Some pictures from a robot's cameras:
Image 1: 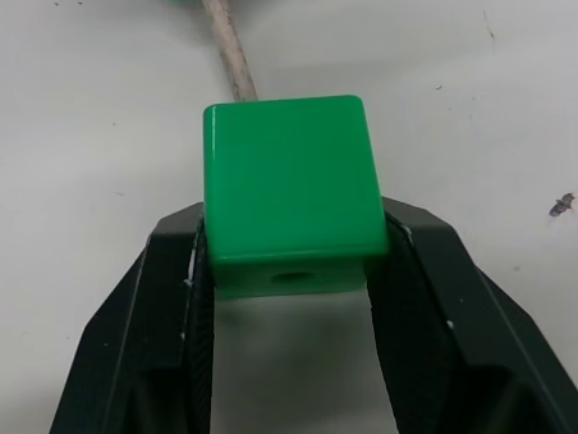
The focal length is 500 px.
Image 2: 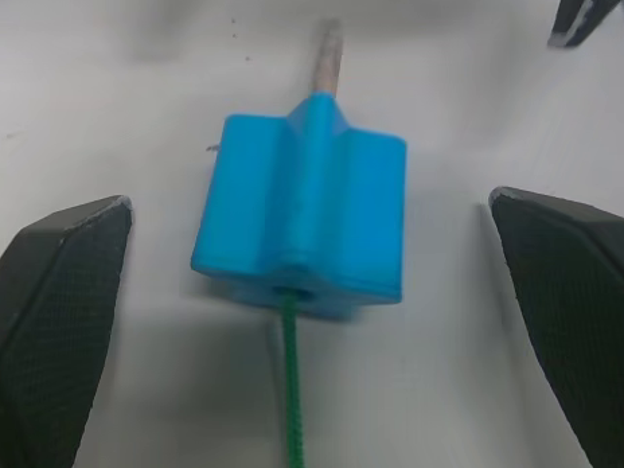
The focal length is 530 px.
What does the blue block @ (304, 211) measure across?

roughly 0.032 m

